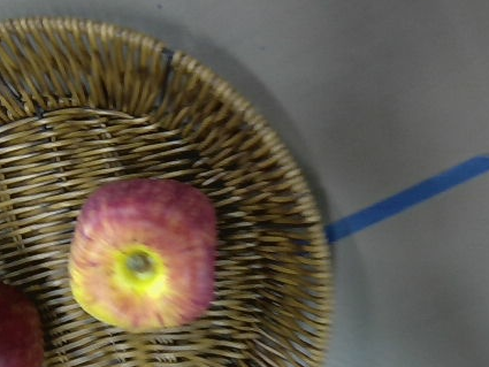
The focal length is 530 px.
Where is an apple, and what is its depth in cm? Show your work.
Position in the image: (144, 242)
Edge pixels: (142, 180), (142, 330)
Span in the image = 330 − 180 = 150 px
Real span ≈ 6.2 cm
Depth = focal length × real span ÷ span in the image = 530 × 6.2 ÷ 150 = 21.9 cm
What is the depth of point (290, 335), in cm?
25.9
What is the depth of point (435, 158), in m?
0.252
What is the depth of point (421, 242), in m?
0.260
